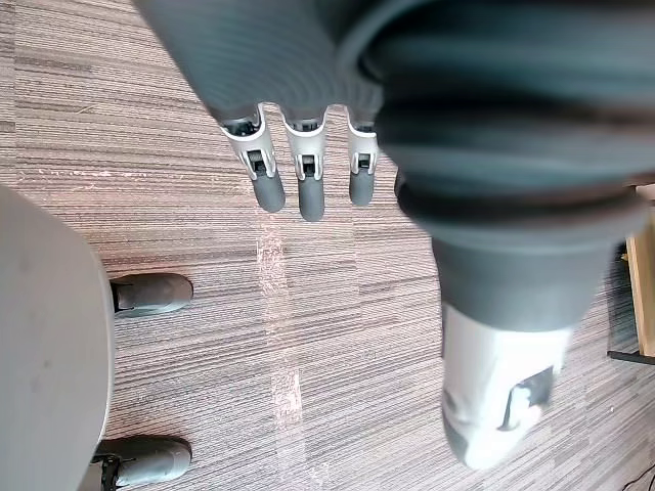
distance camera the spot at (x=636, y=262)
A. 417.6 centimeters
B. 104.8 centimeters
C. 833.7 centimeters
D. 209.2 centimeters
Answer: B
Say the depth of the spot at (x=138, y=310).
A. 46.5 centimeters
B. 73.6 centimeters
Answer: A
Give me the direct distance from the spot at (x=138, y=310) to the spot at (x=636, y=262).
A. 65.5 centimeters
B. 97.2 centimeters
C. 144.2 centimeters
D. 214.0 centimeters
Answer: C
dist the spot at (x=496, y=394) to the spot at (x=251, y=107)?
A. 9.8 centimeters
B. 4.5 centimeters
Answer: A
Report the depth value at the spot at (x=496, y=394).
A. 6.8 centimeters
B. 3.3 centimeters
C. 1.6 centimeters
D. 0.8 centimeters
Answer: A
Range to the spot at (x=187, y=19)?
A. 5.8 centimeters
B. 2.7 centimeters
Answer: A
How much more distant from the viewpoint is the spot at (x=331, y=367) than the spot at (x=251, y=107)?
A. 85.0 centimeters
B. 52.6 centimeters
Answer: B
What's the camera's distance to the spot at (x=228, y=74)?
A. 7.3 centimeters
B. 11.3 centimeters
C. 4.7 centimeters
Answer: A
